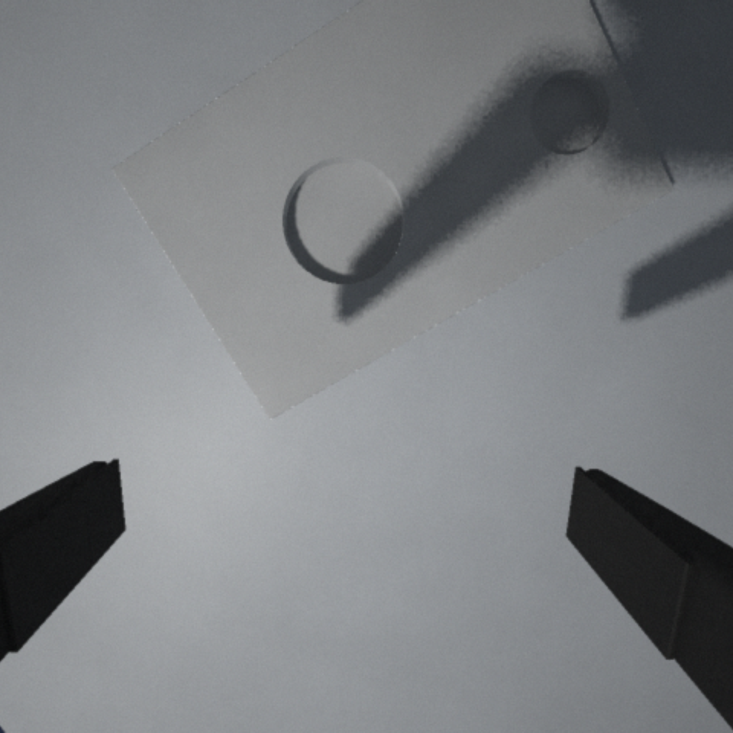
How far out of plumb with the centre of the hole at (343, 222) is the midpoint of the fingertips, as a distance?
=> 8 cm.
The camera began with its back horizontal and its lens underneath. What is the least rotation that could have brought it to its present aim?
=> 9°.
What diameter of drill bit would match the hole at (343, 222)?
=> 5 cm.
